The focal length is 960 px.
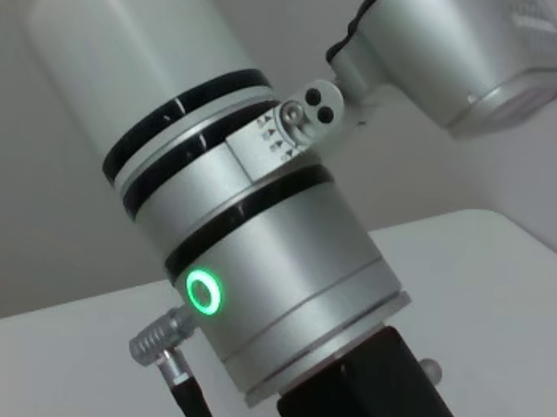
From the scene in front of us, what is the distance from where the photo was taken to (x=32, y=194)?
5.052 ft

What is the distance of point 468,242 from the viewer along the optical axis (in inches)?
31.78

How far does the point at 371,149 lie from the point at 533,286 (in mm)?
329

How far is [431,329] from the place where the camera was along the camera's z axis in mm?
697

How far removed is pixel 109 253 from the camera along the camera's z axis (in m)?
1.608

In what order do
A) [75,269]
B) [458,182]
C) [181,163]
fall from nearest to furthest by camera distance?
[181,163]
[458,182]
[75,269]

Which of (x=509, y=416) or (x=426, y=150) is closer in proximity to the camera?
(x=509, y=416)

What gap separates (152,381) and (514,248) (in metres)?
0.318

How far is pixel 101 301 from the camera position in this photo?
765mm

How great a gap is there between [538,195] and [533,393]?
202 millimetres

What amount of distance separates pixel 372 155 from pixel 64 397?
47.8 centimetres

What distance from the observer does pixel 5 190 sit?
153.0 cm

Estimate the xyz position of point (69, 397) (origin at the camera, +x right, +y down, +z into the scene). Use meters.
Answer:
(-0.139, 0.125, 0.657)

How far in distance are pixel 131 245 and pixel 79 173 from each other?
15.6cm

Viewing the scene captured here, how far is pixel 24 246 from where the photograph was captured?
1.584 m

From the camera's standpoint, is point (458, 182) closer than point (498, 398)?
No

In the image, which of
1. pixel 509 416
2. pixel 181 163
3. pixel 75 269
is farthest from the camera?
pixel 75 269

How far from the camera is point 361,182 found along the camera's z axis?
42.04 inches

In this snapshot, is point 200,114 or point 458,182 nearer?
point 200,114

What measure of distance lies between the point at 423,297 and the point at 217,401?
0.614ft

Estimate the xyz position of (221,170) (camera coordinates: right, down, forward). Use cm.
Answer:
(-1.8, -1.2, 30.7)

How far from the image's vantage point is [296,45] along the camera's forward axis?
1.150m

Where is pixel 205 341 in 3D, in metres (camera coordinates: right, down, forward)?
(-0.053, 0.095, 0.701)
